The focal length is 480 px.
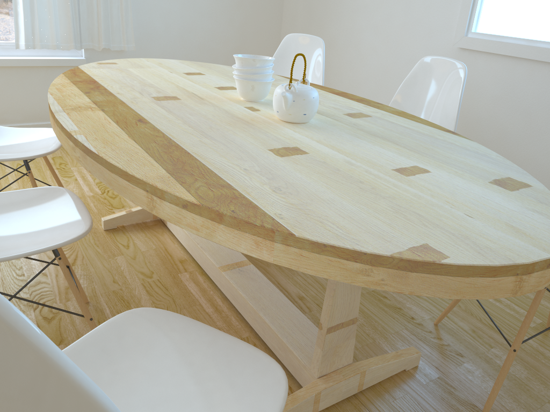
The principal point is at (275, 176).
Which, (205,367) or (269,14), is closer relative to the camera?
(205,367)

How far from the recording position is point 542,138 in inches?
96.3

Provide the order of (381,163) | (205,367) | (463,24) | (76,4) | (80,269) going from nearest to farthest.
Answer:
1. (205,367)
2. (381,163)
3. (80,269)
4. (463,24)
5. (76,4)

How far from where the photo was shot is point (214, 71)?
7.51 feet

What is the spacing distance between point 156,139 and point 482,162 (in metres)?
0.86

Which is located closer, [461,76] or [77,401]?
[77,401]

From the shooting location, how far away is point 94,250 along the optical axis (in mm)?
2061

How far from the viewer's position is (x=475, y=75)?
8.93ft

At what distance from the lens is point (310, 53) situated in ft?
8.82

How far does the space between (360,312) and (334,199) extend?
0.99 meters

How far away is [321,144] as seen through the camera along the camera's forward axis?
4.28 feet

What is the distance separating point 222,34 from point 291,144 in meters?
2.96

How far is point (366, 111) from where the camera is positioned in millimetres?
1747

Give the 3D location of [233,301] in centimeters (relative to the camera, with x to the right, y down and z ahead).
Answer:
(-15, 46, 175)

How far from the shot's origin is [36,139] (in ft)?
6.44

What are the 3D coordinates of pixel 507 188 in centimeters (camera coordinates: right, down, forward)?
(54, 3, 110)

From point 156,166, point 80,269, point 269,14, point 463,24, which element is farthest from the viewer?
point 269,14

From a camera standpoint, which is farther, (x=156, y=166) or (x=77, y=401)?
(x=156, y=166)

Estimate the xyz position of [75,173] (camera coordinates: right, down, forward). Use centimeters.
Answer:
(-120, -2, 285)

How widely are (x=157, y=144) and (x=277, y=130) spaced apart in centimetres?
38

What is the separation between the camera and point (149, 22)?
364cm

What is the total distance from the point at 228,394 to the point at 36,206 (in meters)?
0.91

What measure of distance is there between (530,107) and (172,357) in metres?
2.31
